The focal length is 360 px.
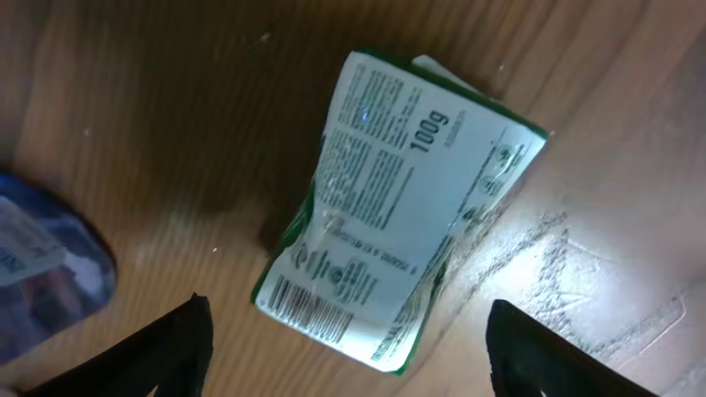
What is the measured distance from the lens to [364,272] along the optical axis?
4.01 inches

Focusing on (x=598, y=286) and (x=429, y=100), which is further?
(x=598, y=286)

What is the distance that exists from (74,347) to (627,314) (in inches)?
9.25

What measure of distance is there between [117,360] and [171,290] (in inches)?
3.66

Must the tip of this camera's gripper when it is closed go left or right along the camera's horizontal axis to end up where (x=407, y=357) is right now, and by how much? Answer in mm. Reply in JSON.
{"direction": "right", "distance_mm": 18}

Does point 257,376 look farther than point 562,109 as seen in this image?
Yes

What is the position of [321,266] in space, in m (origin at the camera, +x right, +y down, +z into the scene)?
(-0.008, 0.020, 0.104)

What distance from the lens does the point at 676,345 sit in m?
0.126

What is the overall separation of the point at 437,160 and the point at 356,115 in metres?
0.024

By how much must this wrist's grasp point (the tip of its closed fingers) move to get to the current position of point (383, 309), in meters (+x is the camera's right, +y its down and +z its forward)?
(0.010, -0.002, 0.009)

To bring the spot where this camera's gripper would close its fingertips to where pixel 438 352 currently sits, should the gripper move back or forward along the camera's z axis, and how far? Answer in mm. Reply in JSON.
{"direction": "forward", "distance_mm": 45}

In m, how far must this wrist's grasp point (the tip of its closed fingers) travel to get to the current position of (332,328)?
0.015

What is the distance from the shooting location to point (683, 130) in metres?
0.109

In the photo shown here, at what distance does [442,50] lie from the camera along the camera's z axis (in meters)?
0.112

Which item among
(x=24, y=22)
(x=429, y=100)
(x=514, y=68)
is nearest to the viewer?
(x=429, y=100)

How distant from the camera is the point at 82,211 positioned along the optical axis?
14.9 centimetres

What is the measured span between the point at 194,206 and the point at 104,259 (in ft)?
0.162

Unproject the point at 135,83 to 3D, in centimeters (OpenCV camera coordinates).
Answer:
(-7.9, -4.2, 13.1)

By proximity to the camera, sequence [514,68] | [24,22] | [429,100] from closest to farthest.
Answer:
1. [429,100]
2. [514,68]
3. [24,22]

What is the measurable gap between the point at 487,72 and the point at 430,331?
0.314ft

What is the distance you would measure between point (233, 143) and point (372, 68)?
6.5 centimetres

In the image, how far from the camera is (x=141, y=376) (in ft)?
0.214

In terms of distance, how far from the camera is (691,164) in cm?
11.1

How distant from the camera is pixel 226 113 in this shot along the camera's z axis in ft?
0.421

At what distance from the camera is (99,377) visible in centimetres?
6.1

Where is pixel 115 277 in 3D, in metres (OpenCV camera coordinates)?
(-0.102, 0.035, 0.154)

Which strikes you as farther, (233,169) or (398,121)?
(233,169)
